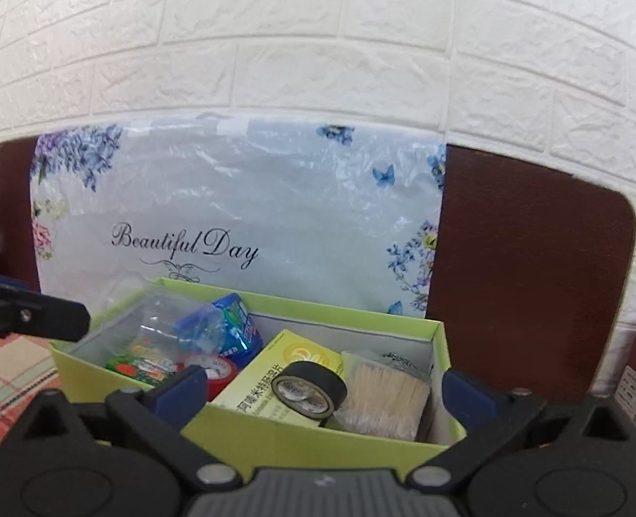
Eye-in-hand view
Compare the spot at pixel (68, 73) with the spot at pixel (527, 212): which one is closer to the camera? The spot at pixel (527, 212).
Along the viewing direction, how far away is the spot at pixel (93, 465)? 1.9 inches.
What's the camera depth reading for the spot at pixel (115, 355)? 10.8 inches.
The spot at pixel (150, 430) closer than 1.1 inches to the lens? Nope.
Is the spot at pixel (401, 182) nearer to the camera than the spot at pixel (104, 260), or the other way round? The spot at pixel (401, 182).
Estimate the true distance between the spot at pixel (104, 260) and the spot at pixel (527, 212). 16.9 inches.
